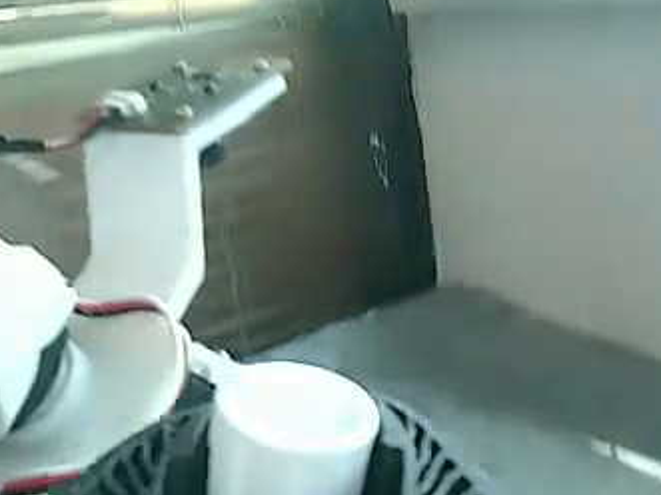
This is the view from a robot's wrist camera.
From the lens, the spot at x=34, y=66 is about 64.1 cm away.
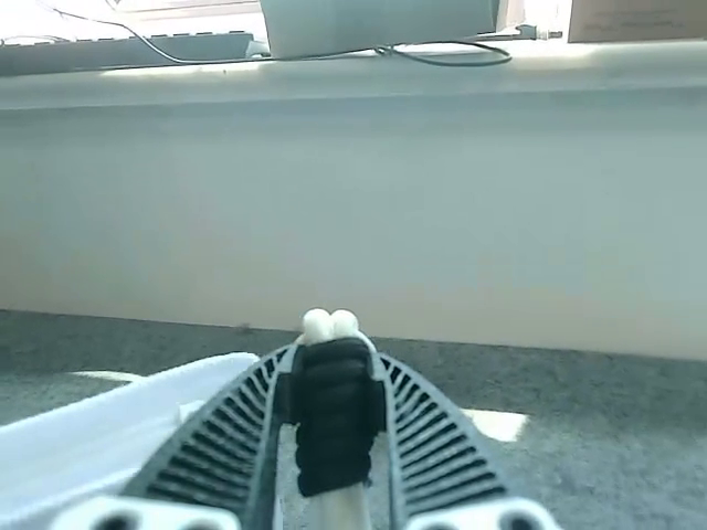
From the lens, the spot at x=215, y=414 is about 10.0 cm away.
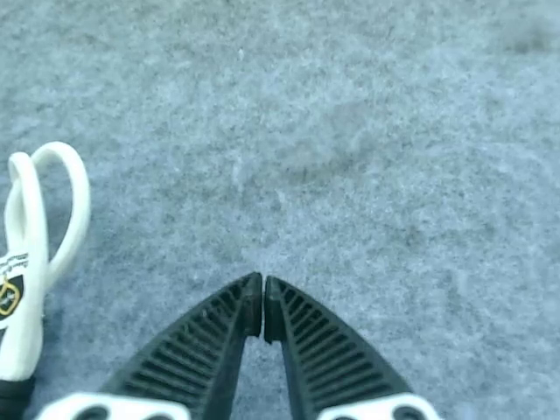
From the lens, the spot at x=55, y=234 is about 15.9 cm away.
